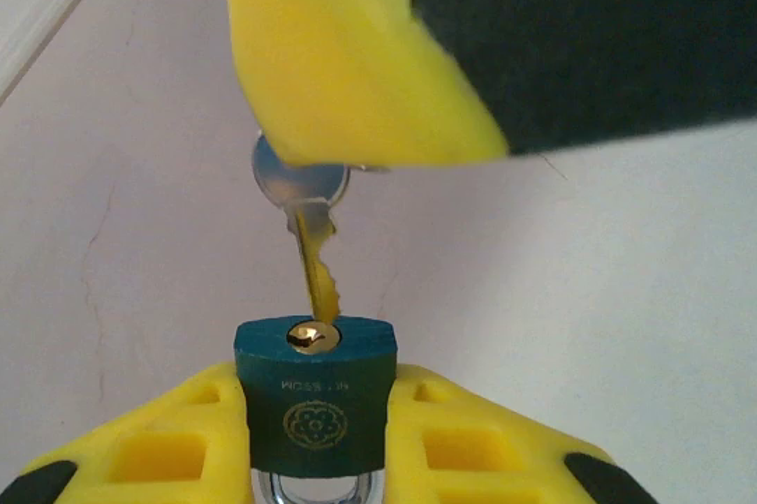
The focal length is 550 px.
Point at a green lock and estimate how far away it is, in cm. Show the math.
Pixel: (317, 388)
Opposite edges: (246, 397), (387, 397)
Span in pixels = 387 - 246 = 141 px
True span ≈ 2.1 cm
Depth = focal length × true span / span in pixels = 550 × 2.1 / 141 = 8.2 cm
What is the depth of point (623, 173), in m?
0.234
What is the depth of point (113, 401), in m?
0.294
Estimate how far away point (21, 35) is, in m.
0.523
